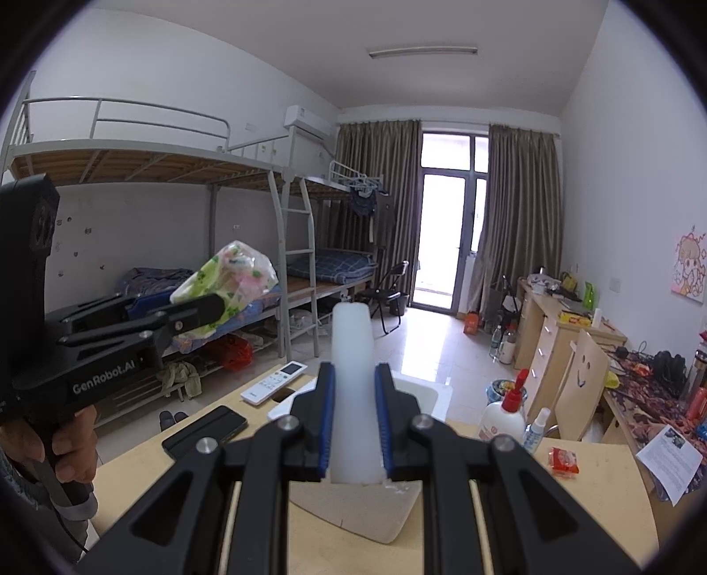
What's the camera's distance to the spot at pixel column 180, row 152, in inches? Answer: about 40 inches
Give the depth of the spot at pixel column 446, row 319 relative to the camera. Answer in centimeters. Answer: about 344 centimeters
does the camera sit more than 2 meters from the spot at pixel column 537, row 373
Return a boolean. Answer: false
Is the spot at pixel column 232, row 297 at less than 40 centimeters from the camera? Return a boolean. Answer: true
